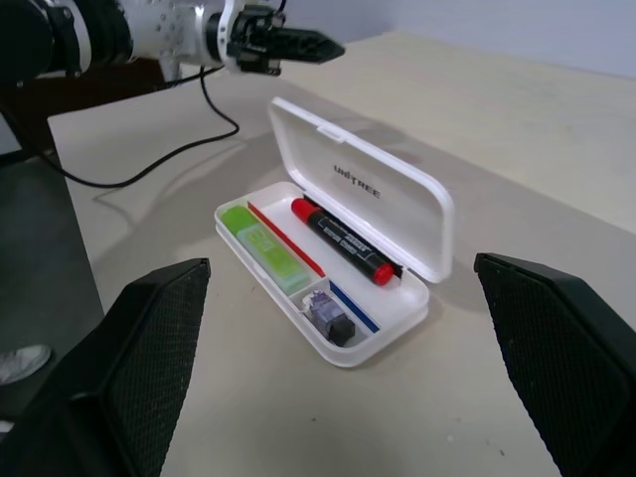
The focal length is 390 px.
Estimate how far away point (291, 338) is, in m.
0.270
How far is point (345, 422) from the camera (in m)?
0.220
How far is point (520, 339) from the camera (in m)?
0.081
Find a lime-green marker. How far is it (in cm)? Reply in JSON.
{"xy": [285, 270], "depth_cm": 31.0}
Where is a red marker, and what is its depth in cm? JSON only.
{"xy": [345, 240], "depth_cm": 31.8}
